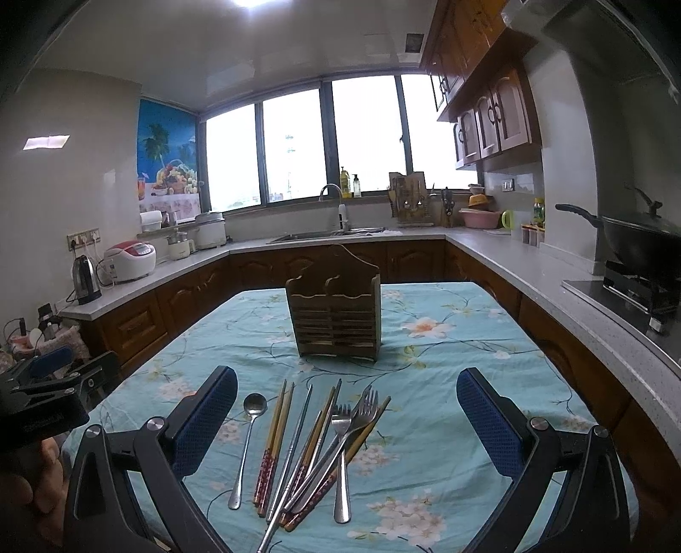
Work out how far point (258, 78) is from the camera's viewpoint. A rough figure will do.
5 feet.
Is point (503, 247) nearer the camera than the utensils at (317, 447) is? Write 1 for yes and 0 for no.
0
Between point (311, 138) and point (335, 416), what's closest to the camera?
Point (335, 416).
